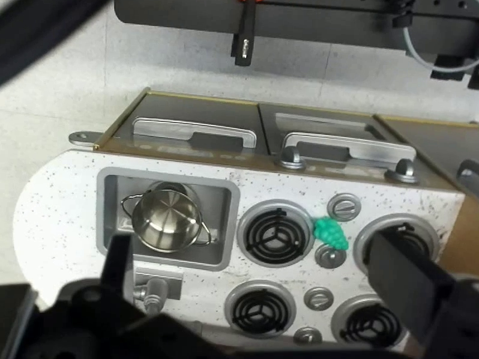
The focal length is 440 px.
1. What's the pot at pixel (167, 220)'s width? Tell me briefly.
The estimated width of the pot at pixel (167, 220) is 0.135 metres.
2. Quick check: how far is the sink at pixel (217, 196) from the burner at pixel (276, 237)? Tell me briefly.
Between the sink at pixel (217, 196) and the burner at pixel (276, 237), the distance is 0.128 metres.
